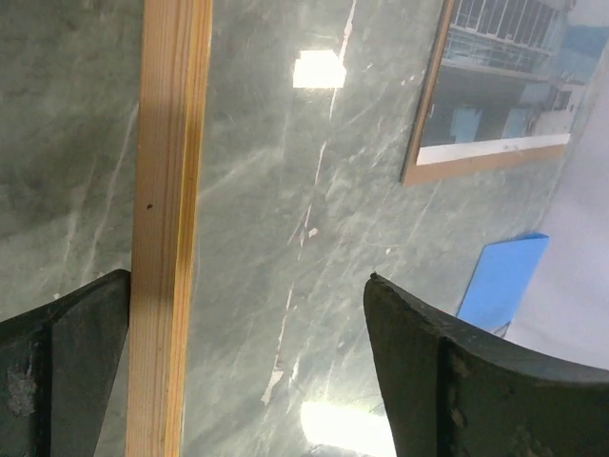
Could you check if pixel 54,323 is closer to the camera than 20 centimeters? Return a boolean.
True
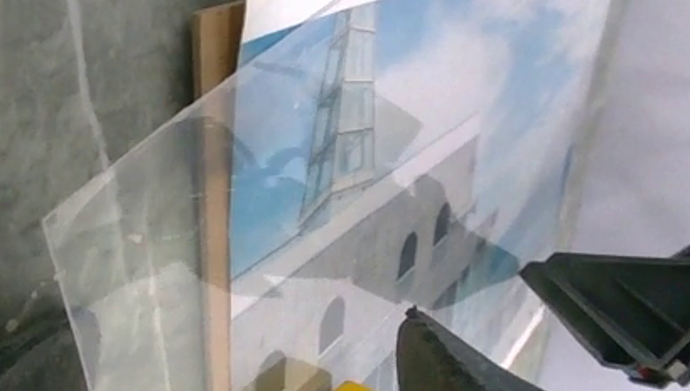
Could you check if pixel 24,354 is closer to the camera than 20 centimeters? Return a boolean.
True
